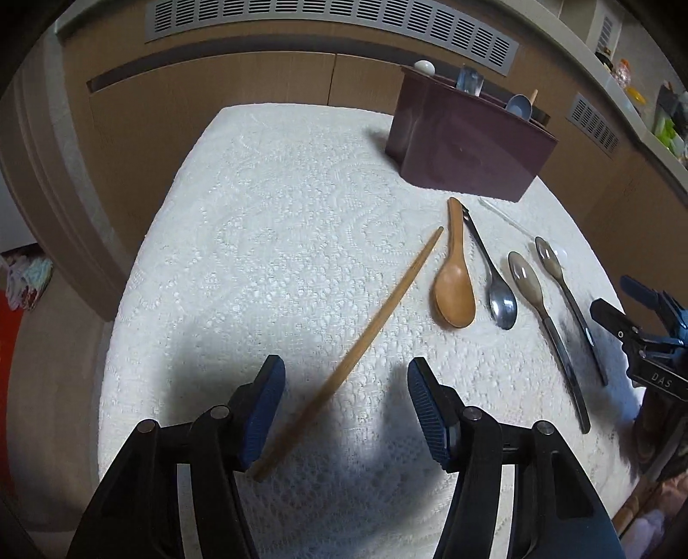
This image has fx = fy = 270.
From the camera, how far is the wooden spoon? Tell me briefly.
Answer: About 15.9 centimetres.
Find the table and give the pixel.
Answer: [258, 215]
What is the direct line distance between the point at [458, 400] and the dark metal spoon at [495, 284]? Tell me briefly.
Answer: Around 11.9 centimetres, point to point.
